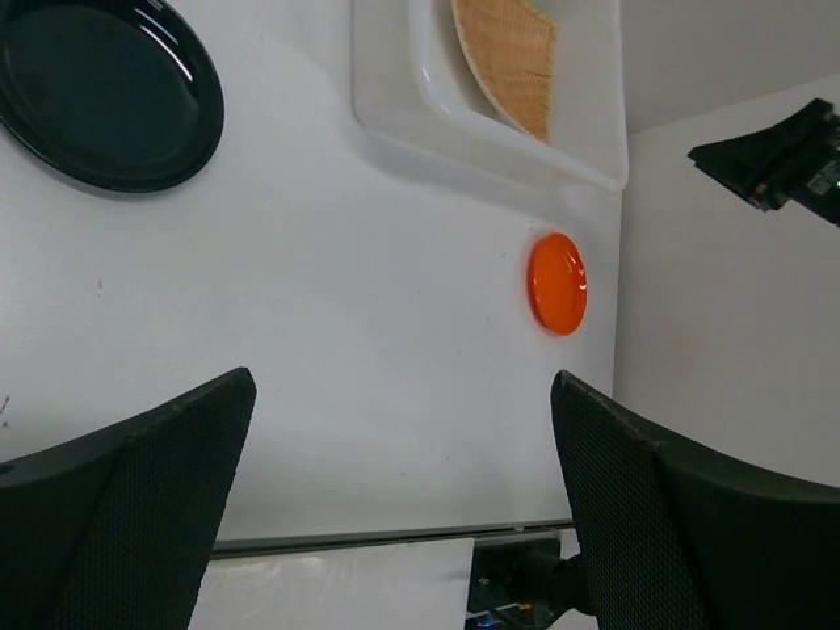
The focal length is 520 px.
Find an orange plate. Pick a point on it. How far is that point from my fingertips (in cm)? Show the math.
Where the fingertips would meet: at (398, 377), depth ≈ 14.9 cm
Orange plate: at (555, 265), depth ≈ 75.6 cm
Ahead = object depth − fingertip depth = 75.6 − 14.9 = 60.7 cm
Right of the fingertips ≈ 20.5 cm
Down from the fingertips ≈ -9.6 cm
Straight-line distance = √(ahead² + right² + down²) = √(60.7² + 20.5² + (-9.6)²) = 64.8 cm
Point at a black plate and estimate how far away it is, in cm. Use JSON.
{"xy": [112, 88], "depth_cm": 34.2}
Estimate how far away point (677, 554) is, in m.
0.074
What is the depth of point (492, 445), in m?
0.641
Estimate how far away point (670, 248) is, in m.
0.911
